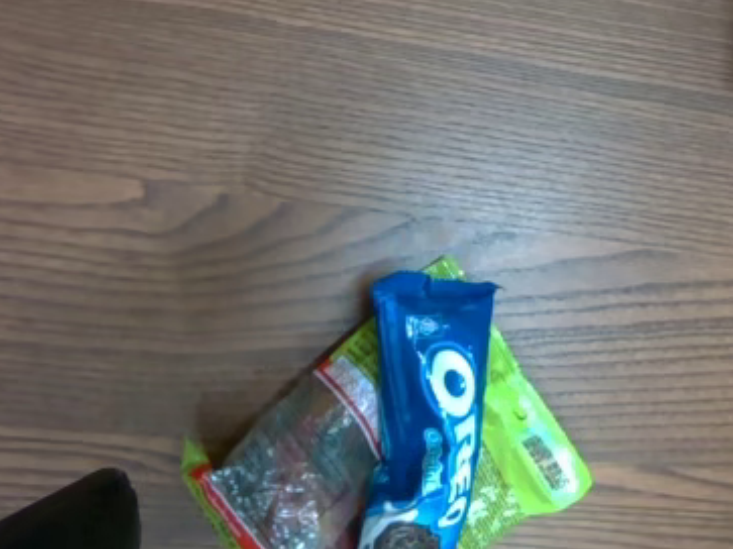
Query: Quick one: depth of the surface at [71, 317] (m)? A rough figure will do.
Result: 0.34
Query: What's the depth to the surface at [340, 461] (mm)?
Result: 304
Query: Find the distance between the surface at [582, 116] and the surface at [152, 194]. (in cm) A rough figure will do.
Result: 23
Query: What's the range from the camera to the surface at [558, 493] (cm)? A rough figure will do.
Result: 33
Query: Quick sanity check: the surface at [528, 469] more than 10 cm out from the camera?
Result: Yes.
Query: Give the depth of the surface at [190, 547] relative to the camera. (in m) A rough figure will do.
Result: 0.34
